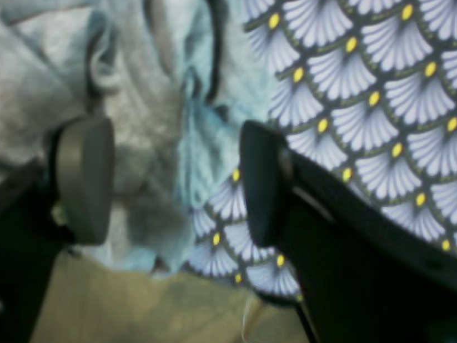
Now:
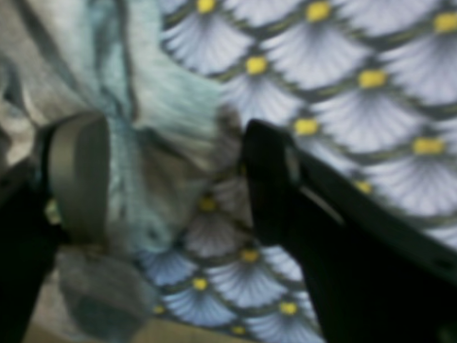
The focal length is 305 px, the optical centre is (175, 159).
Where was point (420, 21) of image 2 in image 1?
[419, 65]
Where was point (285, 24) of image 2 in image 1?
[328, 49]
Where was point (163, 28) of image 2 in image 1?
[237, 32]
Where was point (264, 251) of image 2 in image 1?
hidden
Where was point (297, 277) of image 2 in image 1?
hidden
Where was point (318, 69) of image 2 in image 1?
[344, 86]
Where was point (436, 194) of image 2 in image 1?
[402, 184]
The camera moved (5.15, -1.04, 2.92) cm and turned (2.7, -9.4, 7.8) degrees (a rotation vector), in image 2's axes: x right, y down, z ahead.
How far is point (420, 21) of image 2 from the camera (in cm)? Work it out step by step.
Same point in image 1: (419, 65)
Lens distortion: small
With the camera's turn undone = (419, 65) rotated by (-2.7, 9.4, -7.8) degrees = (491, 26)
Parallax in x = 491 − 420 = 71 px
Pixels from centre = 491 − 175 = 316 px
Depth = (focal length × move right − pixels from centre × move ahead) ÷ parallax = (305 × 5.15 − 316 × 2.92) ÷ 71 = (1570.75 − 922.72) ÷ 71 = 648.03 ÷ 71 = 9.1 cm
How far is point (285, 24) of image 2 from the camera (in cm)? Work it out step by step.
Same point in image 1: (328, 49)
Lens distortion: small
With the camera's turn undone = (328, 49) rotated by (-2.7, 9.4, -7.8) degrees = (375, 30)
Parallax in x = 375 − 285 = 90 px
Pixels from centre = 375 − 175 = 200 px
Depth = (focal length × move right − pixels from centre × move ahead) ÷ parallax = (305 × 5.15 − 200 × 2.92) ÷ 90 = (1570.75 − 584) ÷ 90 = 986.75 ÷ 90 = 11.0 cm
